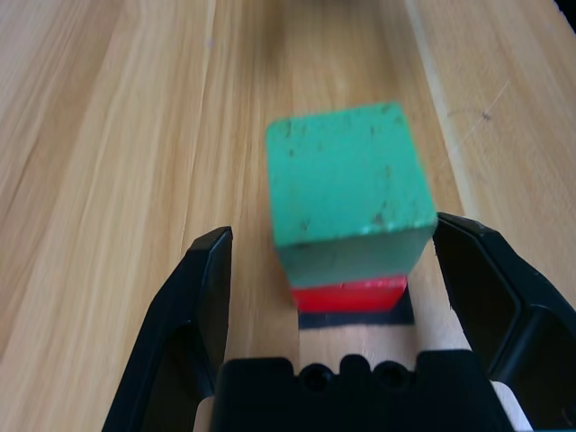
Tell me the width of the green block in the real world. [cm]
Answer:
3.9
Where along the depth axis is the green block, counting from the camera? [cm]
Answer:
9.0
